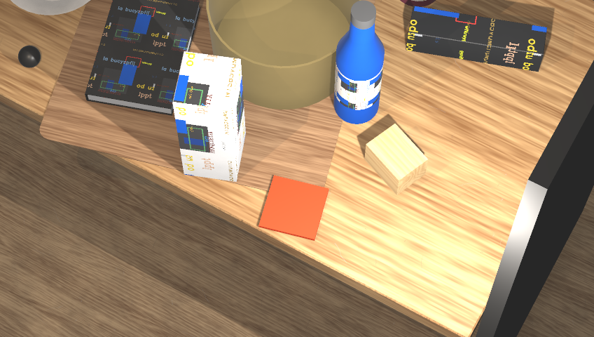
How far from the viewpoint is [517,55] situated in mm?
1923

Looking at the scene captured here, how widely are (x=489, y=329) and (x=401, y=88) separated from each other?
393 millimetres

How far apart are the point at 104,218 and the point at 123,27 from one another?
65.0cm

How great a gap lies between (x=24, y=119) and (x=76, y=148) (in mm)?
115

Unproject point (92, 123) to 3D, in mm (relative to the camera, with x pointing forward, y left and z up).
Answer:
(1914, 270, 59)

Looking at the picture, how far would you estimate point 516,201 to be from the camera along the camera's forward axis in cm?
186.7

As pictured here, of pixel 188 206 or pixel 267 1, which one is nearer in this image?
pixel 267 1

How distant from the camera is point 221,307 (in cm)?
246.3

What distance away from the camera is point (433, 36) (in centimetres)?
192.1

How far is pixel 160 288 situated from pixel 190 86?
2.715 ft

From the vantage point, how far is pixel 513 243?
1472 mm

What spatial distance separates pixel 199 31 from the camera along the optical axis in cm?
197.6

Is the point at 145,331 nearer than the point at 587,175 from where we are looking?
No

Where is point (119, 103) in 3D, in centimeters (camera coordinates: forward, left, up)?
(192.2, 23.5, 8.6)

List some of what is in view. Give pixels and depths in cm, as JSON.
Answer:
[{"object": "block", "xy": [396, 159], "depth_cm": 184.5}, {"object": "bottle", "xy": [358, 67], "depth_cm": 178.5}]

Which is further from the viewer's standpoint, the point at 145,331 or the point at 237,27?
the point at 145,331

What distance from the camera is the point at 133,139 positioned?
6.248 feet

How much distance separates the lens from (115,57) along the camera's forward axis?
1936mm
